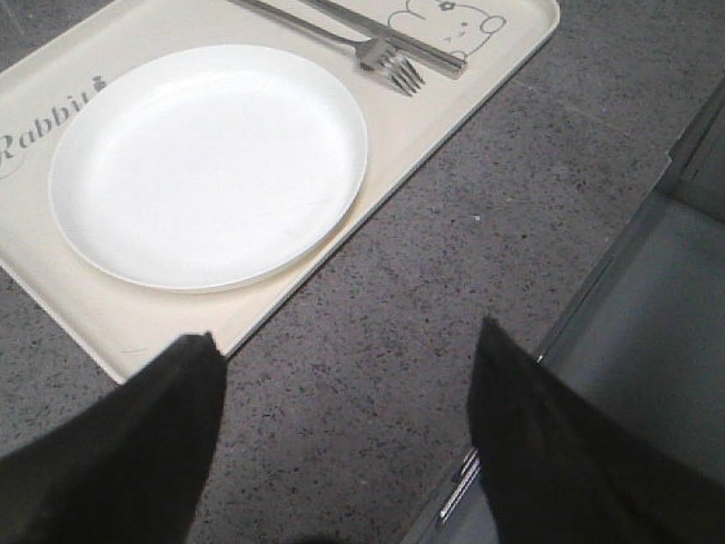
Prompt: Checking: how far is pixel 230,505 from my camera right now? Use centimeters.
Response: About 29 cm.

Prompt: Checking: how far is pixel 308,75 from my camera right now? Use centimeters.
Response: About 40 cm.

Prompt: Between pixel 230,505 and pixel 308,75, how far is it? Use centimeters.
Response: About 26 cm.

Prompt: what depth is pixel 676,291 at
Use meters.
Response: About 1.12 m.

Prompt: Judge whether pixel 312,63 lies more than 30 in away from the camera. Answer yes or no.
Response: No.

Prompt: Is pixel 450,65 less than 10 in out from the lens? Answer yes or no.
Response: No.

